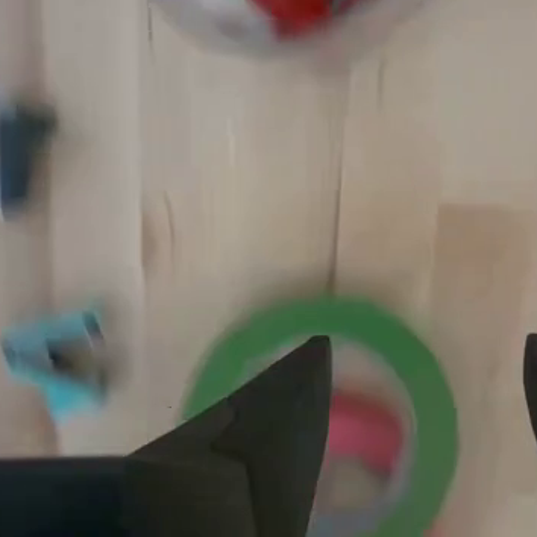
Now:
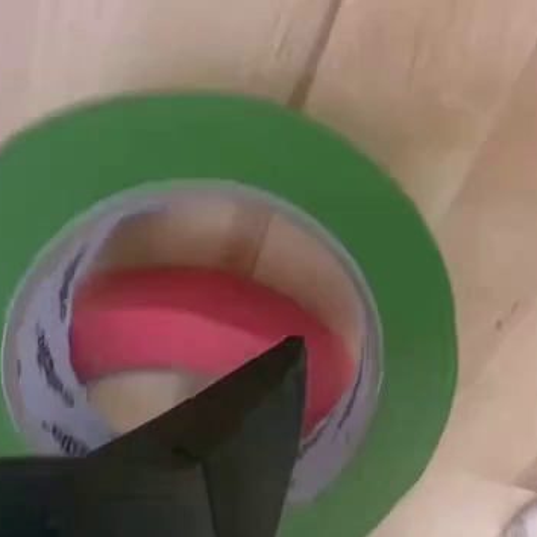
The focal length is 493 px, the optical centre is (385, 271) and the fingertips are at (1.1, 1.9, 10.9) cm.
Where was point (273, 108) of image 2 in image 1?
[321, 294]
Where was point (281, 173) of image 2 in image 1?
[334, 324]
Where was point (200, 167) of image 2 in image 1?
[297, 331]
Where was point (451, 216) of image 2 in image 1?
[431, 328]
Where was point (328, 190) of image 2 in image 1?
[358, 326]
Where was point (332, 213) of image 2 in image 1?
[364, 337]
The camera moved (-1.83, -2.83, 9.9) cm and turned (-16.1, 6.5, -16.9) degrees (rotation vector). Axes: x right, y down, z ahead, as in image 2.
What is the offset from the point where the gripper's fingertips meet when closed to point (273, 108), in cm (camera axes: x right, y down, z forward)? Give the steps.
Same point in image 1: (321, 294)
Lens distortion: small, but there's too little parallax to triangulate reliably
Estimated depth ≈ 9.8 cm
Right of the camera = (x - centre x) · depth / focal length = (273 - 385) · 9.8 / 493 = -2.2 cm
Down from the camera = (y - centre y) · depth / focal length = (108 - 271) · 9.8 / 493 = -3.2 cm
From the fingertips = (right, down, depth) - fingertips = (-2.2, -3.2, 9.8) - (1.1, 1.9, 10.9) = (-3.3, -5.1, -1.1) cm
Is that point where the fingertips would close? no
